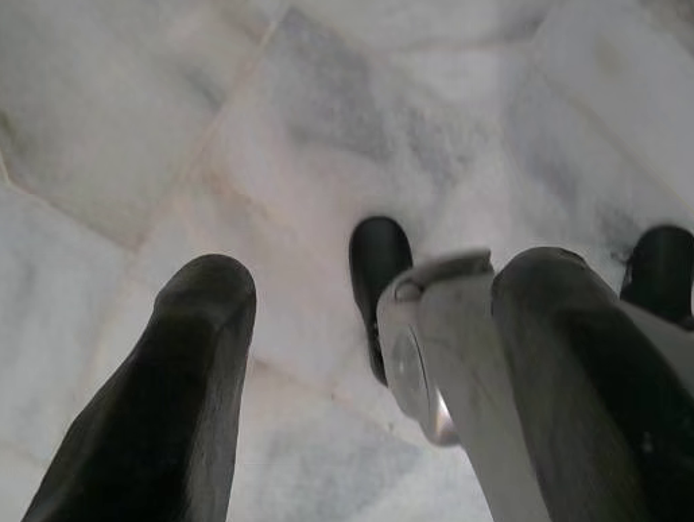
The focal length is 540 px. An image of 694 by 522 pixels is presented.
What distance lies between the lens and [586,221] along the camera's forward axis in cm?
59.9

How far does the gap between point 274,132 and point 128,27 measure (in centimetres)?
19.0

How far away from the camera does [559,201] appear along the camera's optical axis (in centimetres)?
59.6

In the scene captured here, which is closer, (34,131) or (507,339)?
(507,339)

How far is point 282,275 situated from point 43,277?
0.270 m

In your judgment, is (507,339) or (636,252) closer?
(507,339)

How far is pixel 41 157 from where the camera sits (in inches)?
23.17

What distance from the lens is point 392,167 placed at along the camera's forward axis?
590 millimetres

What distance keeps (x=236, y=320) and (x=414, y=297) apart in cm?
25.6

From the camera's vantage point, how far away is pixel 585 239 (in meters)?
0.601

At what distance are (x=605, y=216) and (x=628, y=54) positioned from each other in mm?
171

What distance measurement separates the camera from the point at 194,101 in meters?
0.581

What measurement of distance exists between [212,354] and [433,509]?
0.634 m

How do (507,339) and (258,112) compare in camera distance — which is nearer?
(507,339)

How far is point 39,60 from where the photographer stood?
1.889ft

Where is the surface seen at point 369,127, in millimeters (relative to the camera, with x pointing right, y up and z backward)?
(26, 142, -584)

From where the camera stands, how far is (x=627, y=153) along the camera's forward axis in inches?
23.22

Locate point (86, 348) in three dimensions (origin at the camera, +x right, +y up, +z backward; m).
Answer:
(-0.295, -0.100, -0.615)

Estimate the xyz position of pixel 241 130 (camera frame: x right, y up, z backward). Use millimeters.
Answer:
(-111, 140, -584)

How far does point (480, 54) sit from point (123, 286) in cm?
46.2

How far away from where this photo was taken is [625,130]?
23.10 inches
